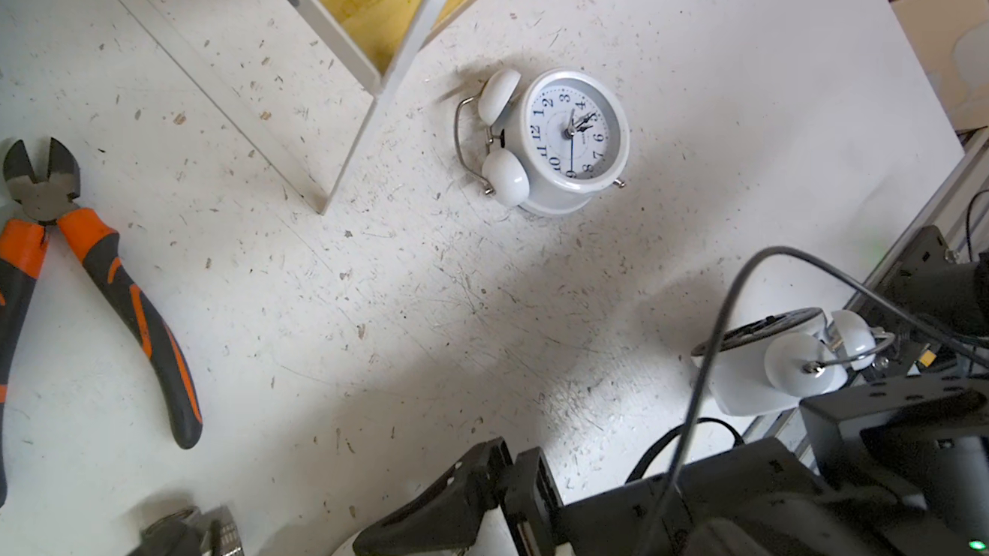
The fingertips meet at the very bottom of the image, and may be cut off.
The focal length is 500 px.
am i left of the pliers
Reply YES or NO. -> NO.
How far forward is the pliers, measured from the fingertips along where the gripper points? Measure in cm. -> 14.2 cm.
